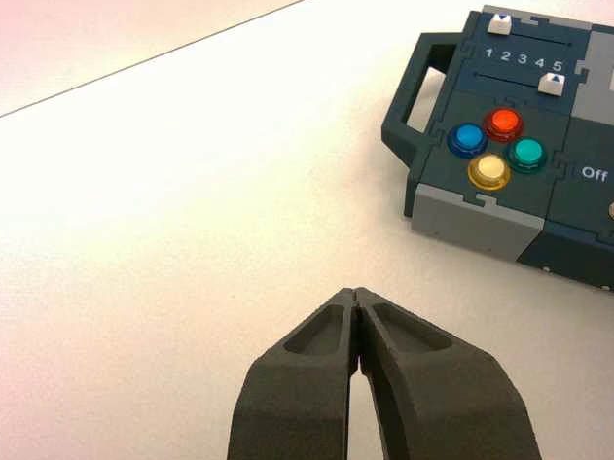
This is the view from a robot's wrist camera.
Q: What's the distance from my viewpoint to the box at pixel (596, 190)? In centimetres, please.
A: 31.6 cm
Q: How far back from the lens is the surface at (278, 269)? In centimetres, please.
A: 42.9 cm
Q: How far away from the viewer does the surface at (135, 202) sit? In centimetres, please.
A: 49.0 cm
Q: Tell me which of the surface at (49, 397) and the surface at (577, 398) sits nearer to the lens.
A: The surface at (577, 398)
